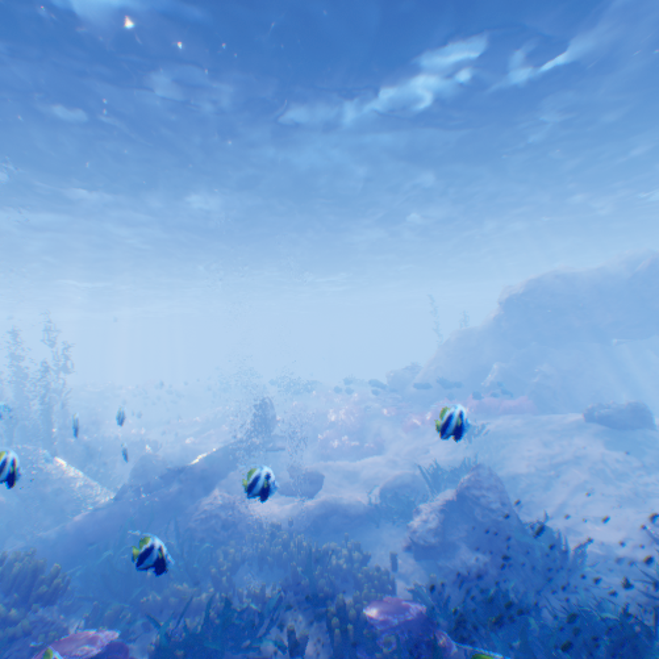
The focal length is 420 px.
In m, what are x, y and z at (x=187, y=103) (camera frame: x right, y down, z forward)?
(-4.09, -6.42, 11.96)

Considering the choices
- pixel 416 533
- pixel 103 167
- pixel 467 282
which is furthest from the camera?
pixel 467 282

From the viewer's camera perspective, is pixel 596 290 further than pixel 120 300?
No

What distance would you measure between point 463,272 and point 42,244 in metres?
38.0

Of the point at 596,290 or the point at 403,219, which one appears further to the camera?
the point at 403,219

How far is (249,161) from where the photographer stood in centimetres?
1586

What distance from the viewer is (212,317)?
245 ft

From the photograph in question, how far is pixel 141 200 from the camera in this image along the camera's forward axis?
61.0 feet

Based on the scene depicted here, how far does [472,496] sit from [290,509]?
207 inches

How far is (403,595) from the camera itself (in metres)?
9.12

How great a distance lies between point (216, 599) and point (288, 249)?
955 inches

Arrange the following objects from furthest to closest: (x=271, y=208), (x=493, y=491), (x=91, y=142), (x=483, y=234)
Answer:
(x=483, y=234), (x=271, y=208), (x=91, y=142), (x=493, y=491)

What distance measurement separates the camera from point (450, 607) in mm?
8313

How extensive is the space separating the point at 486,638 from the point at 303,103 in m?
13.6

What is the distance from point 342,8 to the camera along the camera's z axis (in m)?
9.33

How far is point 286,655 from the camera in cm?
731

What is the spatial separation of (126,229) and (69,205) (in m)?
4.03

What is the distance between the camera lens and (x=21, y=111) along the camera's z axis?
37.6ft

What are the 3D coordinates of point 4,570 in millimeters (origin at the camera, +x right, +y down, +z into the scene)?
(-6228, 4609, 7407)

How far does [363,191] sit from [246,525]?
15.1 m

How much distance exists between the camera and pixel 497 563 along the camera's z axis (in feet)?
33.5

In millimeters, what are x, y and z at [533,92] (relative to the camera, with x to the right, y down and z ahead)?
(5993, -7019, 13357)

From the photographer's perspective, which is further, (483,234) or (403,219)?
(483,234)
